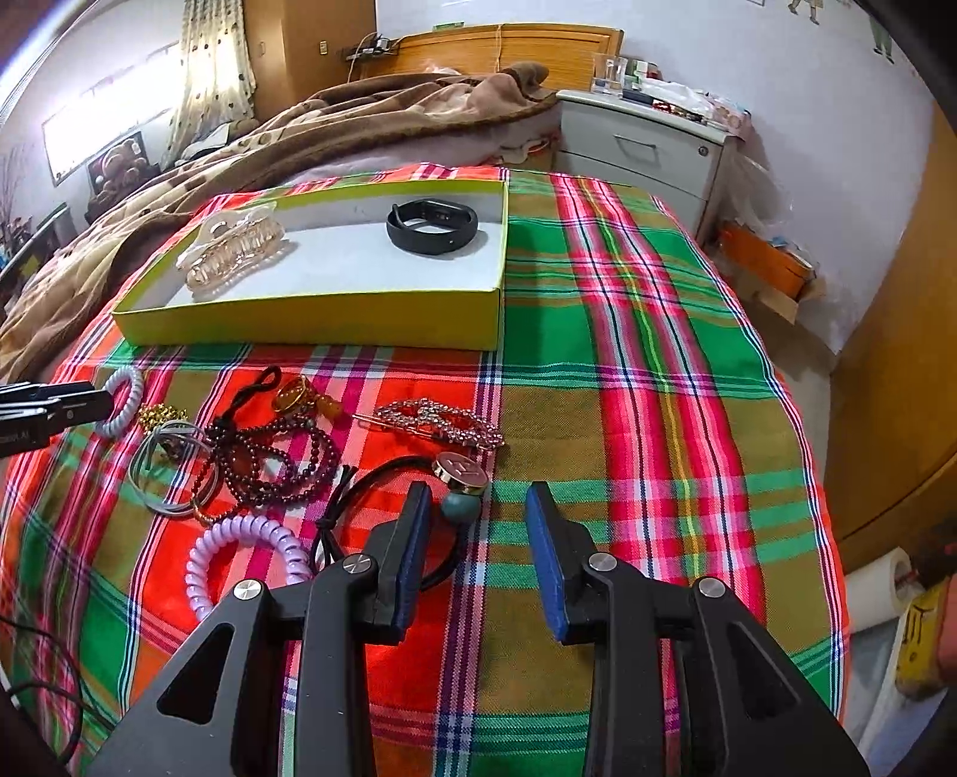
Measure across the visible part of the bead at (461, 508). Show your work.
Physical span ≈ 1.3 cm
Edge pixels: (441, 505), (480, 512)
Apparent span = √((480 − 441)² + (512 − 505)²) = 40 px
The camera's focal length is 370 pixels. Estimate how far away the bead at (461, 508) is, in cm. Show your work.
Distance = focal length × physical span / apparent span = 370 × 1.3 / 40 = 12.0 cm
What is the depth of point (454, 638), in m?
0.096
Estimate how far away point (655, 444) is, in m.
0.139
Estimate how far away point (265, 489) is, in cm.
12.5
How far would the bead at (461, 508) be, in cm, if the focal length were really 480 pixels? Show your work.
Distance = focal length × physical span / apparent span = 480 × 1.3 / 40 = 15.6 cm
